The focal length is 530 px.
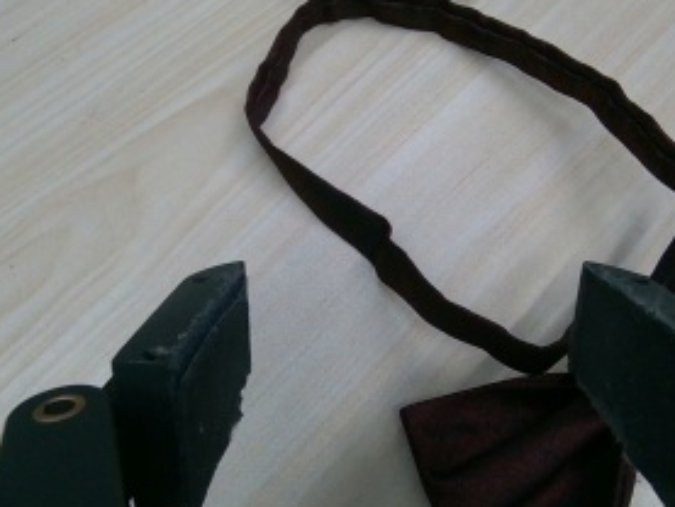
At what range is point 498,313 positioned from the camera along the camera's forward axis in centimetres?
15.2

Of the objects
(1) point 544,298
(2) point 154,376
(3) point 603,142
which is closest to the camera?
(2) point 154,376

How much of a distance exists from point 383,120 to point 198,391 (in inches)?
5.29

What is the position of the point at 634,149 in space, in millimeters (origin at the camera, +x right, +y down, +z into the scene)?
(99, -34, 170)

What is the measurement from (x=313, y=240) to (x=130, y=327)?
6.1cm

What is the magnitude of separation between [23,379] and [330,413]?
0.298ft

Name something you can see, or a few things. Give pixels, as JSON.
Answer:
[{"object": "dark maroon bow tie", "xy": [532, 461]}]

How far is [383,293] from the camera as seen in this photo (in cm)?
15.8

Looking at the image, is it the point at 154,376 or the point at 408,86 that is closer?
the point at 154,376

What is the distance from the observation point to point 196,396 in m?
0.07

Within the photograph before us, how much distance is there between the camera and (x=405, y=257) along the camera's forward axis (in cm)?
16.0

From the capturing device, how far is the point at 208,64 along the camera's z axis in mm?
206

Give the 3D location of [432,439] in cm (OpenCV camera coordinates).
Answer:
(2.5, 4.8, 13.4)

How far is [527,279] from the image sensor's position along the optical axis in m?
0.16

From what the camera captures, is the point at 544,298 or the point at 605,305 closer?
the point at 605,305

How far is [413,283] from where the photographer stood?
0.16m

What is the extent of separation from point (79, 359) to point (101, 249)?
36 millimetres

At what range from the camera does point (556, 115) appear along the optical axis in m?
0.18
